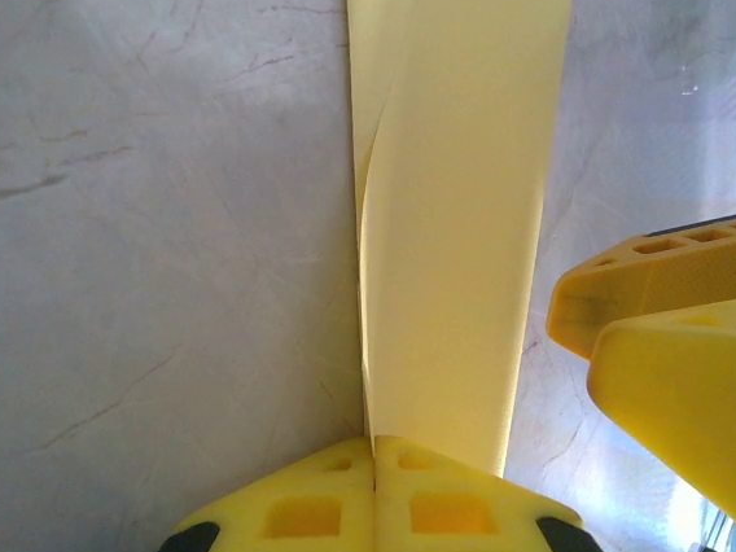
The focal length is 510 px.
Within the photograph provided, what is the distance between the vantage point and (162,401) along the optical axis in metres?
0.066

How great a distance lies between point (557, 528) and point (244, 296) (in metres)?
0.051

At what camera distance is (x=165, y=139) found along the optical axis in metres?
0.062

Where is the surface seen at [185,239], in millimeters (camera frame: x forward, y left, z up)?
(65, 23, 5)

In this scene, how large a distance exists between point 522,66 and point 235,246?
0.279 feet

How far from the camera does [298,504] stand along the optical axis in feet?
0.235

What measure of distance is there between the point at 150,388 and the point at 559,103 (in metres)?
0.122

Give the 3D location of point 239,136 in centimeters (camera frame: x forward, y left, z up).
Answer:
(6.9, 1.7, 1.9)

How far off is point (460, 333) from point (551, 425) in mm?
69

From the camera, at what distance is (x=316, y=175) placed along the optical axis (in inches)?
3.13

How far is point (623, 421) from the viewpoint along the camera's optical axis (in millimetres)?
82

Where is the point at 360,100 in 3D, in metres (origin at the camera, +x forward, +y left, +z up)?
(0.084, 0.001, 0.029)

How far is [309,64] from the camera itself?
0.075m

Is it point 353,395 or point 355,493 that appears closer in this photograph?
point 355,493

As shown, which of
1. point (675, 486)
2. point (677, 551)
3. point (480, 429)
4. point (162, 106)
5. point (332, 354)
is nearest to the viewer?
point (162, 106)

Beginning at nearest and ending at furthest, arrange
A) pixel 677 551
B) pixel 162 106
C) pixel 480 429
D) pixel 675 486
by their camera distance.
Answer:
pixel 162 106 < pixel 480 429 < pixel 675 486 < pixel 677 551

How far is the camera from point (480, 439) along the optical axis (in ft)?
0.412

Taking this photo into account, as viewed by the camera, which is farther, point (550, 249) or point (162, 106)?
point (550, 249)

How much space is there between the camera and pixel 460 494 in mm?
71

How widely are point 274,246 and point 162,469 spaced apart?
0.111 ft

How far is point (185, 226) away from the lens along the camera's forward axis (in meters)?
0.065
